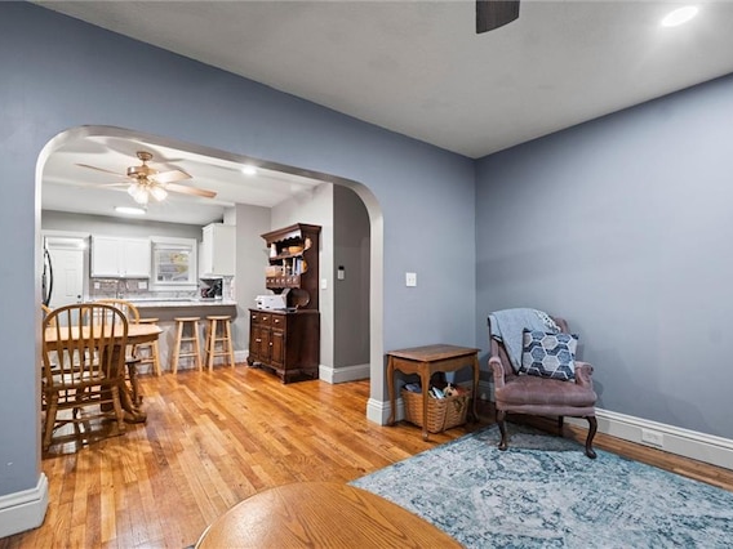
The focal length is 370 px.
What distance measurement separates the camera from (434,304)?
3587mm

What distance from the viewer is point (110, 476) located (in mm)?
2291

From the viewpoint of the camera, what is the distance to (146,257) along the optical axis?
284 inches

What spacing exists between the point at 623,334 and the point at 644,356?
20 cm

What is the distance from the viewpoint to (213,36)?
6.80 feet

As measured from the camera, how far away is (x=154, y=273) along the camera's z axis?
740cm

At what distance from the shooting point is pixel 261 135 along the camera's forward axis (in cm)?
252

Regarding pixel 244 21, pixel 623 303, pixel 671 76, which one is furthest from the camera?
pixel 623 303

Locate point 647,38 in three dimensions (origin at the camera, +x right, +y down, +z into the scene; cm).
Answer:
(156, -132, 201)

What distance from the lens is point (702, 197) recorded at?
8.05ft

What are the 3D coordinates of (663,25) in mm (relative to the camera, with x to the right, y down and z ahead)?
(1576, -1321, 1907)

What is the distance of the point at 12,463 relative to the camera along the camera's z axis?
5.80 feet

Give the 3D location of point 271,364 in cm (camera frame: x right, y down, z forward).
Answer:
(-124, 118, 487)

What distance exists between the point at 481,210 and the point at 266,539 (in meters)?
3.55

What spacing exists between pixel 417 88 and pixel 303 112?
84 cm

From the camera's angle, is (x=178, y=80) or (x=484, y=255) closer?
(x=178, y=80)

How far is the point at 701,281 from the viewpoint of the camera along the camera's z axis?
244 cm

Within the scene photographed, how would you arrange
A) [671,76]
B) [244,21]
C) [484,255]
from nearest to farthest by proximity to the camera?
[244,21] → [671,76] → [484,255]

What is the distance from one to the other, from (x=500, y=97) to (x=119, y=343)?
140 inches

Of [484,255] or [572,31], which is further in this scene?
[484,255]

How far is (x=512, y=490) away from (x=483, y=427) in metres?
0.97

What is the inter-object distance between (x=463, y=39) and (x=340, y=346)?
355cm

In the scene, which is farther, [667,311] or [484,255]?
[484,255]
